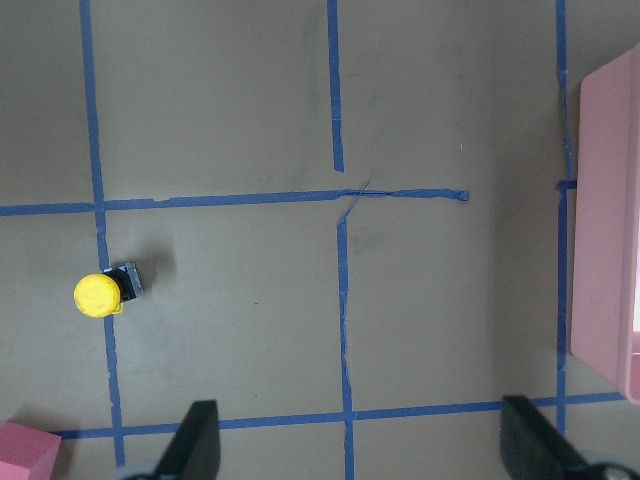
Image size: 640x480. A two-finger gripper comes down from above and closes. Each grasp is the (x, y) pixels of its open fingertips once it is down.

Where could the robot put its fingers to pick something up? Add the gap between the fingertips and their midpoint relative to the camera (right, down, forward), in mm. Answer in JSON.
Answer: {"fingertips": [[92, 262], [123, 321]], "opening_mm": 62, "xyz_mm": [-198, 47, 430]}

